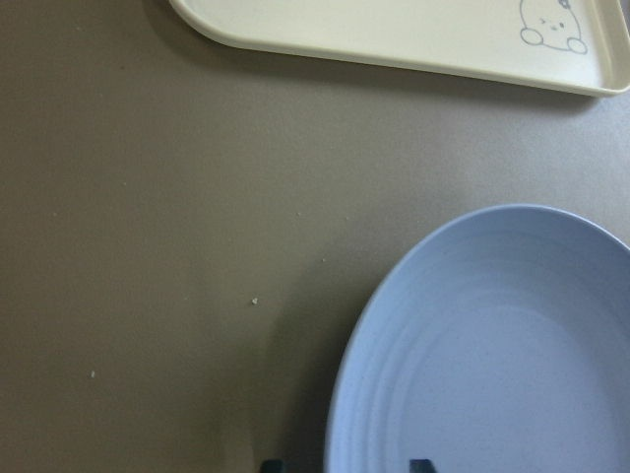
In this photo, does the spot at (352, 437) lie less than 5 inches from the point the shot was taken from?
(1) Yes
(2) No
(2)
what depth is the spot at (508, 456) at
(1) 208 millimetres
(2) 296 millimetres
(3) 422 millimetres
(1)
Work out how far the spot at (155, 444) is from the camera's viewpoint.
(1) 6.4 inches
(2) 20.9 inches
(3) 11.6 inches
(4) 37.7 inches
(1)
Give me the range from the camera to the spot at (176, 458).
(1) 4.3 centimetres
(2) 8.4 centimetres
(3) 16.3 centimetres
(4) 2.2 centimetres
(3)
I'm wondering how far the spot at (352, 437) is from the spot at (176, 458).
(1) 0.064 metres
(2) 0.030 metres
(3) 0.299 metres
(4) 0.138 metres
(1)
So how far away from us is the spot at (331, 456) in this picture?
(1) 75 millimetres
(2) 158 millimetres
(2)
